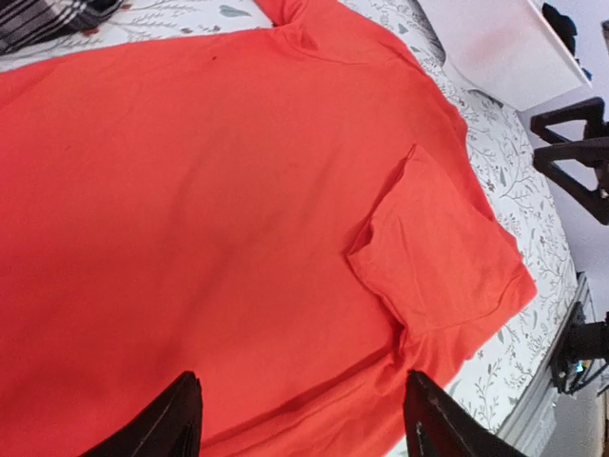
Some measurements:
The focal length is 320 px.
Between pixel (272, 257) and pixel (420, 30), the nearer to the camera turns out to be pixel (272, 257).
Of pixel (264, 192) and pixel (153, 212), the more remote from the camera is pixel (264, 192).
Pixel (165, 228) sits one hundred seventy-five millimetres from the camera.
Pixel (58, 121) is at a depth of one hundred fifty-seven millimetres.
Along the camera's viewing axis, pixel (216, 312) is one hundred seventy-five millimetres out.
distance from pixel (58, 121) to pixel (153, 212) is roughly ninety millimetres
